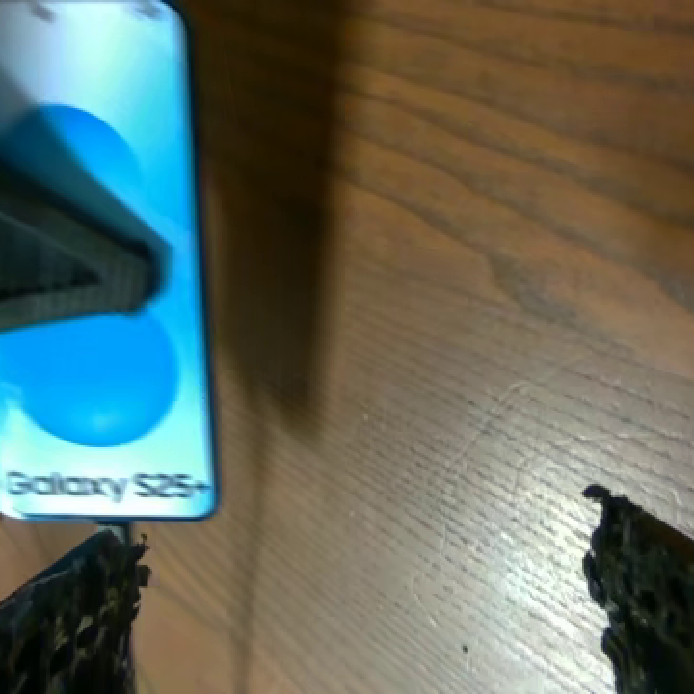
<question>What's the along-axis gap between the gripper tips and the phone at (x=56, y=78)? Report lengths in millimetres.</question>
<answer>About 103 millimetres</answer>
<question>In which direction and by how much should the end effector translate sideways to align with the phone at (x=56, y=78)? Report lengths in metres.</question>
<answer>0.074 metres left</answer>
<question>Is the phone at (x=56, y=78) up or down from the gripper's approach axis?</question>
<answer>Up</answer>
